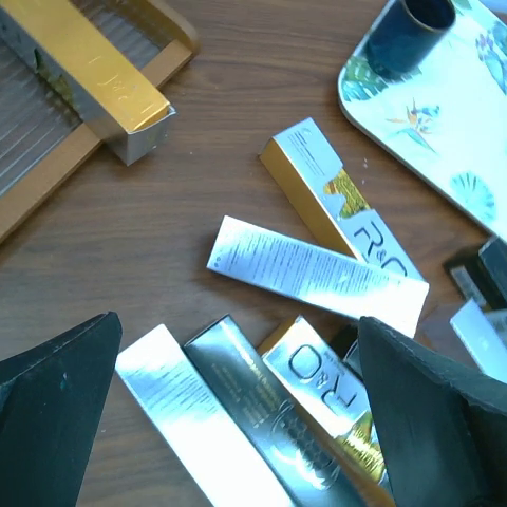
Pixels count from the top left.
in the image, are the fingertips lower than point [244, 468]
no
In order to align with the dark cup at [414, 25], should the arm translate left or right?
right
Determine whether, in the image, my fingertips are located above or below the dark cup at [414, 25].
below
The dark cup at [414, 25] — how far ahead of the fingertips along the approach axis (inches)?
14.1
